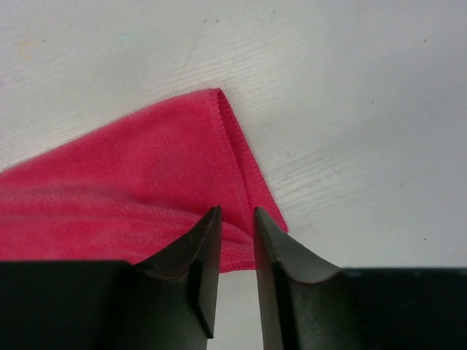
(1) how far left-right is the hot pink terry towel @ <117, 192> relative to the hand
[inches]
Solution: left: 3.6
(2) if the hand moves 1 in straight ahead, does it still fall short of the hot pink terry towel @ <117, 192>
Return a boolean.
Solution: true
